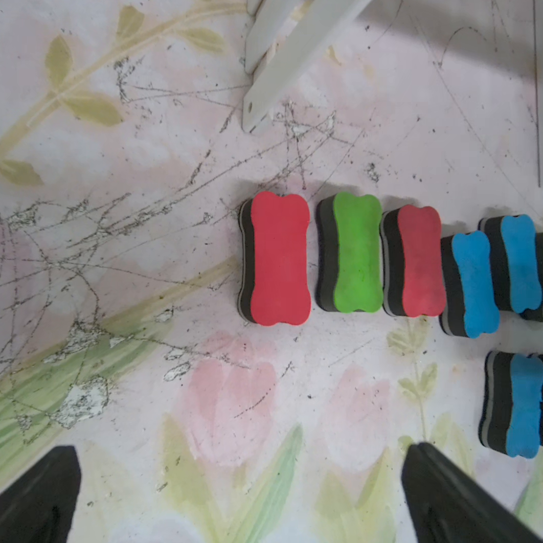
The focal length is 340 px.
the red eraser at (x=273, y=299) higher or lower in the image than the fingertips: higher
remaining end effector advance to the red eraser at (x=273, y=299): 0.104 meters
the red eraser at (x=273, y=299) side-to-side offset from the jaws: 0.018 meters right
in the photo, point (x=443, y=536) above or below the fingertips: below
